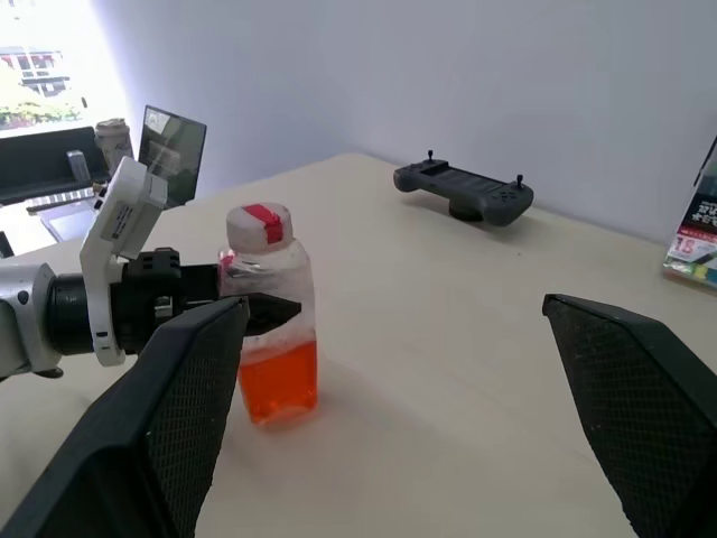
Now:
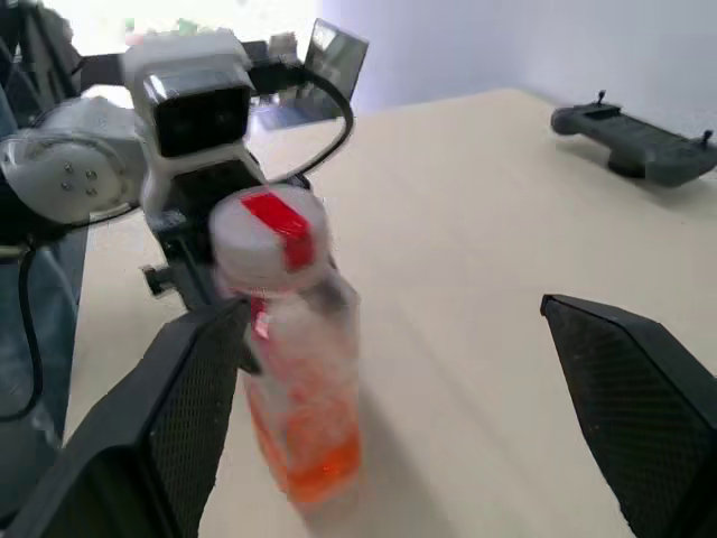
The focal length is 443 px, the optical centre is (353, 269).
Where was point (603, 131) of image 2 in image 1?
[439, 185]
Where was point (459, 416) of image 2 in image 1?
[381, 505]
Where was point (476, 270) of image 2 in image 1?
[360, 339]
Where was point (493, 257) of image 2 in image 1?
[372, 321]
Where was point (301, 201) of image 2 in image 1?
moved
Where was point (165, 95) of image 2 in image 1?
out of view
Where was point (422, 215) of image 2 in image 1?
hidden
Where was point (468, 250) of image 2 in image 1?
[348, 319]
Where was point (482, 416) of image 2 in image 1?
[402, 498]
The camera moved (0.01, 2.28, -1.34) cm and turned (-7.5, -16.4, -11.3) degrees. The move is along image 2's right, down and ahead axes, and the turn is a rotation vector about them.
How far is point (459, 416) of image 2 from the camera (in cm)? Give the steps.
Same point in image 1: (381, 505)
Lens distortion: small
Without the rotation = (381, 505) rotated by (7.5, 16.4, 11.3) degrees = (466, 457)
Parallax in y = 457 - 416 = 41 px
Pixels from centre = 457 - 269 = 188 px
Depth = (focal length * move down - pixels from centre * move ahead) / parallax = (443 * 2.28 - 188 * (-1.34)) / 41 = (1010.04 - (-251.92)) / 41 = 1261.96 / 41 = 30.8 cm
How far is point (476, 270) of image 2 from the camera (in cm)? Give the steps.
Same point in image 1: (360, 339)
Lens distortion: small
Without the rotation = (360, 339) rotated by (7.5, 16.4, 11.3) degrees = (481, 295)
Parallax in y = 295 - 270 = 25 px
Pixels from centre = 295 - 269 = 26 px
Depth = (focal length * move down - pixels from centre * move ahead) / parallax = (443 * 2.28 - 26 * (-1.34)) / 25 = (1010.04 - (-34.84)) / 25 = 1044.88 / 25 = 41.8 cm
